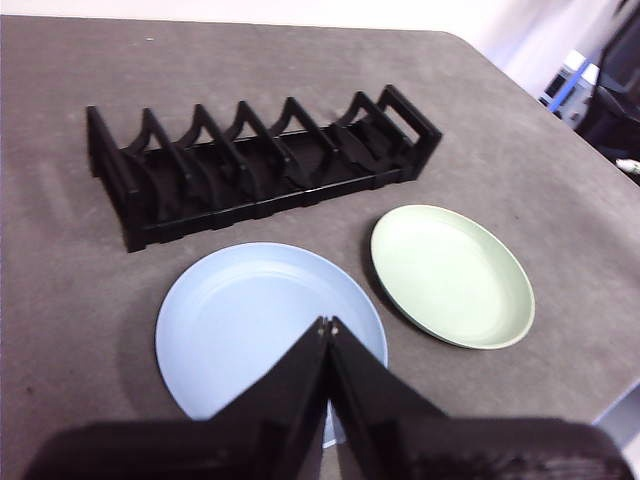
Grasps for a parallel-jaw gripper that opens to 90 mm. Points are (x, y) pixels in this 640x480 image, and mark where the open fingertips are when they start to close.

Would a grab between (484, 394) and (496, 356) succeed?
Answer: No

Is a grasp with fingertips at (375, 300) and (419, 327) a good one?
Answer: No

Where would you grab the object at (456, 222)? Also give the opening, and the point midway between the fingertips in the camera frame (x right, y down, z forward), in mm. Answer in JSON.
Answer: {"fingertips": [[460, 324], [472, 370]], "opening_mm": 53, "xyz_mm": [144, 110, 471]}

